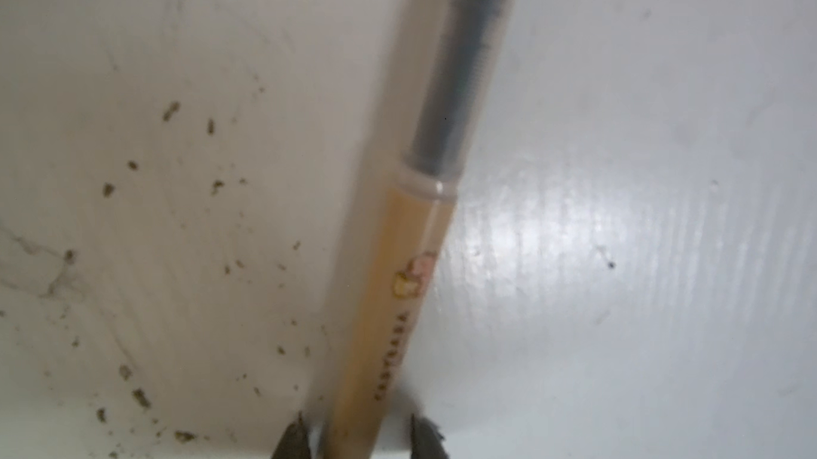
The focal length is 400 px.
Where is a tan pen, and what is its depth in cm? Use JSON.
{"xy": [424, 190], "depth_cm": 6.8}
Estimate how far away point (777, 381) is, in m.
0.10
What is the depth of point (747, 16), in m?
0.06
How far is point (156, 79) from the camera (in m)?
0.07
